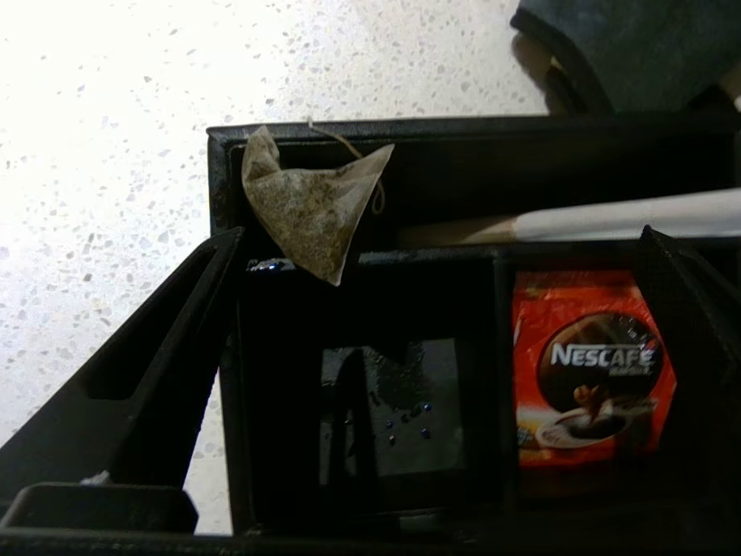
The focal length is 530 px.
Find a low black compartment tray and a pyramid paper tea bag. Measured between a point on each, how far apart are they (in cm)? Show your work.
Low black compartment tray: at (481, 146), depth ≈ 15.2 cm
Pyramid paper tea bag: at (306, 203), depth ≈ 13.4 cm
Offset across the image ≈ 5.1 cm
Depth offset = 15.2 - 13.4 = 1.8 cm
Total distance = √(offset across the image² + depth offset²) = √(5.1² + 1.8²) = 5.4 cm
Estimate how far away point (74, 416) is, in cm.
7.2
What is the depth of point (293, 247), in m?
0.135
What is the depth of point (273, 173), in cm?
13.3
